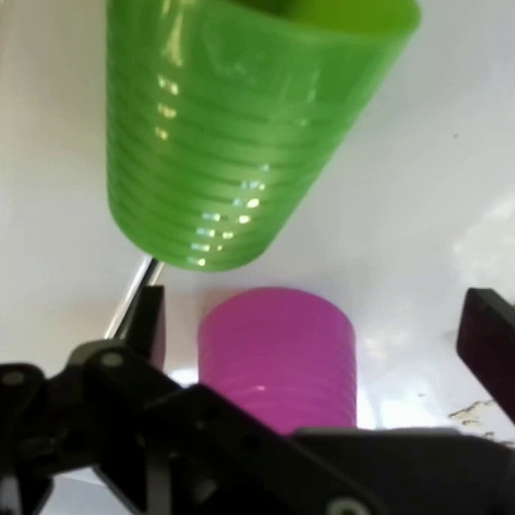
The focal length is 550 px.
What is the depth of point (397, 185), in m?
0.211
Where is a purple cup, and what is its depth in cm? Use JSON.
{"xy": [275, 336], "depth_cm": 22.9}
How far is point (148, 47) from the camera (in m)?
0.116
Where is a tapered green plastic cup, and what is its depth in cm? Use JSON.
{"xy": [252, 56], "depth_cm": 10.8}
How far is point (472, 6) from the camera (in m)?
0.168
